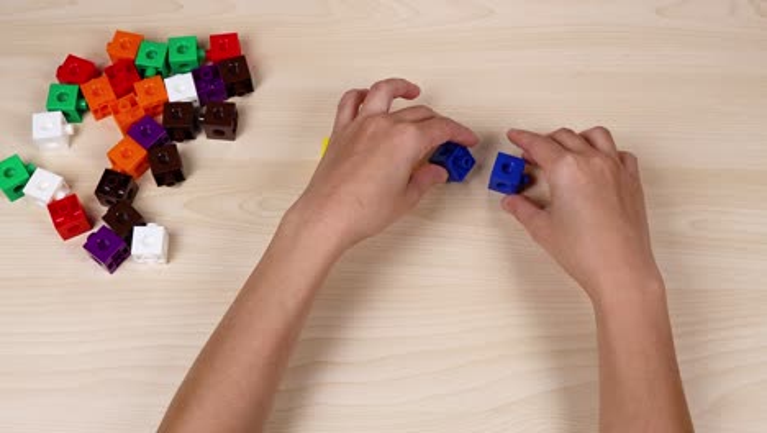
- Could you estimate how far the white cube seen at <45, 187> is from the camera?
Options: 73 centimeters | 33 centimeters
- 73 centimeters
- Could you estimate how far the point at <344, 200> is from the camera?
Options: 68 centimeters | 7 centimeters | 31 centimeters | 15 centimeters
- 68 centimeters
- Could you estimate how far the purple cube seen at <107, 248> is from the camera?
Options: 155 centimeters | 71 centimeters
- 71 centimeters
